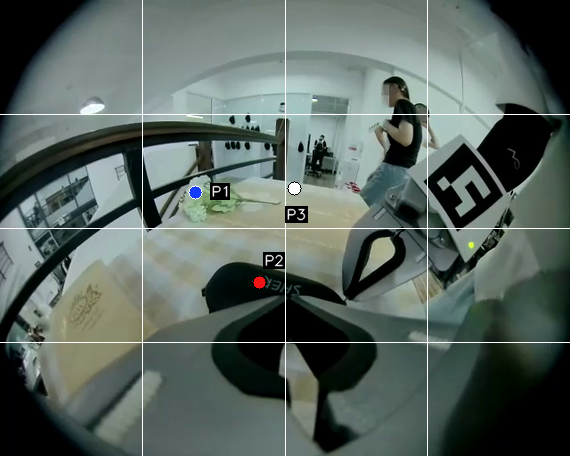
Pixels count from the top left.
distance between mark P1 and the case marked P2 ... 29 centimetres
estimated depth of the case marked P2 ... 12 centimetres
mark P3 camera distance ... 59 centimetres
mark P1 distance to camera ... 29 centimetres
